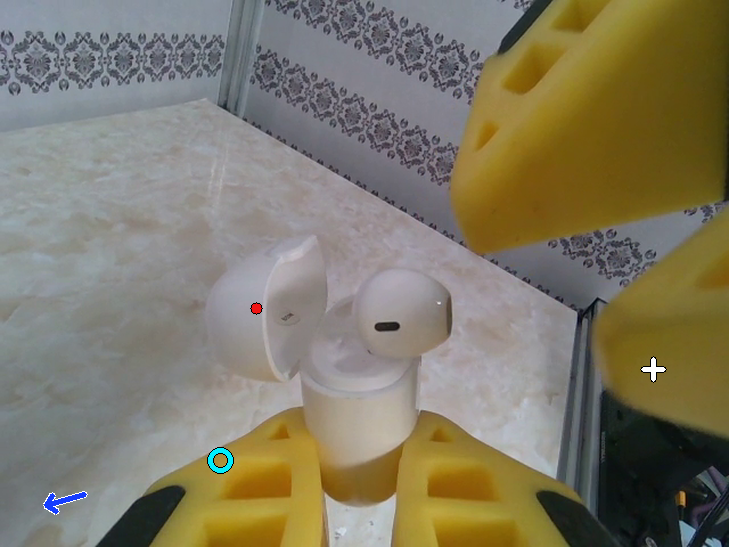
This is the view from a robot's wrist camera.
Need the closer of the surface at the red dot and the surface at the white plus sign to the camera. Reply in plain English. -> That would be the surface at the white plus sign.
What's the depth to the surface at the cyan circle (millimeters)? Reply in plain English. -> The depth is 69 mm.
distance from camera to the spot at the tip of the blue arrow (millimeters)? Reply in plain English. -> It's roughly 260 mm from the lens.
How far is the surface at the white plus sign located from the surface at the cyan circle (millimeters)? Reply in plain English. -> Around 60 mm, point to point.
